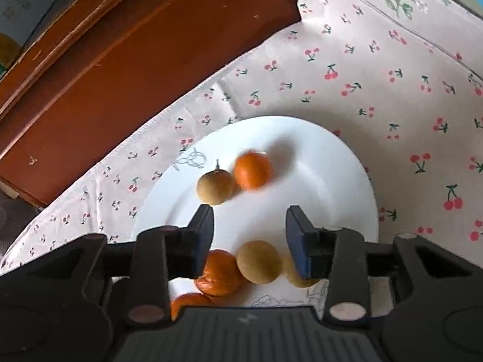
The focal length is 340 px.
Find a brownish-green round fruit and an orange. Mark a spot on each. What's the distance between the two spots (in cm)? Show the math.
Brownish-green round fruit: at (257, 258), depth: about 20.0 cm
Orange: at (252, 167), depth: about 25.0 cm
Difference in the image plane: about 5.1 cm
Depth difference = 25.0 - 20.0 = 5.0 cm
Total distance = sqrt(difference in the image plane^2 + depth difference^2) = sqrt(5.1^2 + 5.0^2) = 7.1 cm
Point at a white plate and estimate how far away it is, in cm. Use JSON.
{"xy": [318, 175], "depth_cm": 23.4}
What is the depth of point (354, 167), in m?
0.215
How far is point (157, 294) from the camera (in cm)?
6.3
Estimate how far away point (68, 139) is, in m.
0.361
